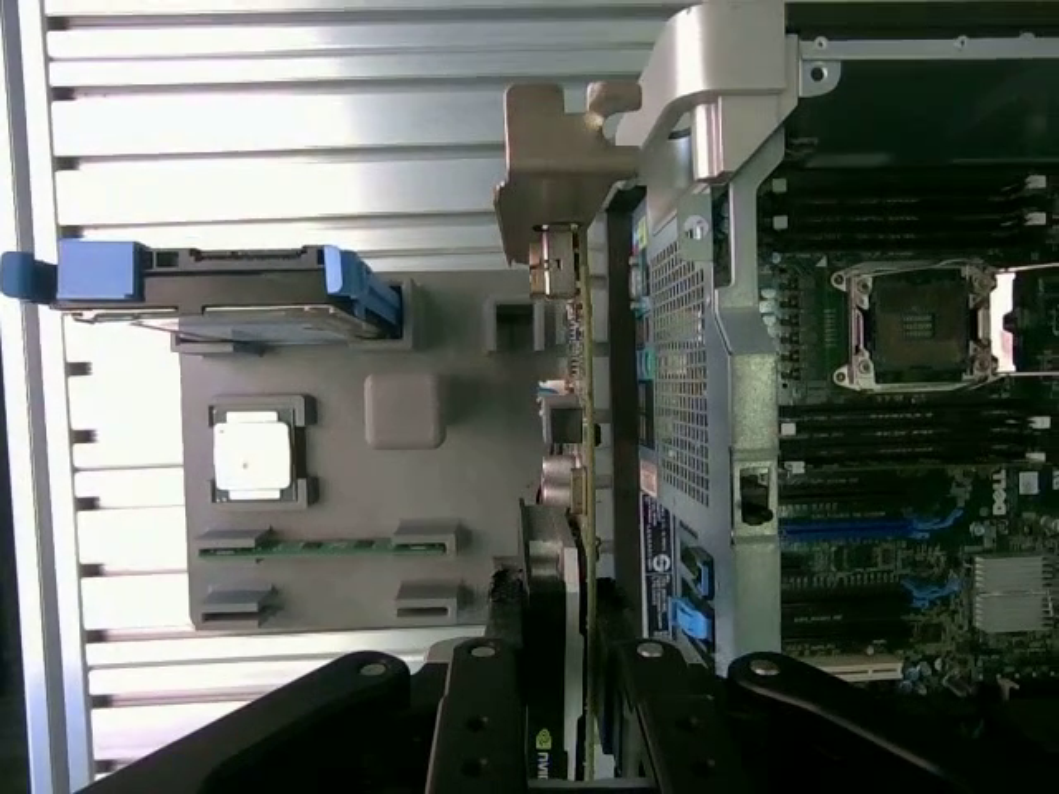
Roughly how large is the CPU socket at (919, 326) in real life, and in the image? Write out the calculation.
Real span ≈ 8.2 cm
Edges: (850, 327), (991, 325)
Apparent span = √((991 − 850)² + (327 − 325)²) = 141 px
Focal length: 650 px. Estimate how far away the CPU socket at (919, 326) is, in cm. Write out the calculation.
Distance from the camera = focal length × real span / apparent span = 650 × 8.2 / 141 = 37.8 cm
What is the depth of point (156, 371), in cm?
38.4
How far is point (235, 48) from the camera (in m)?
0.380
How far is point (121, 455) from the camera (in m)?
0.386
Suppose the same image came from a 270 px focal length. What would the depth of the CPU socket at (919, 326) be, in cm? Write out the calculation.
Distance from the camera = focal length × real span / apparent span = 270 × 8.2 / 141 = 15.7 cm
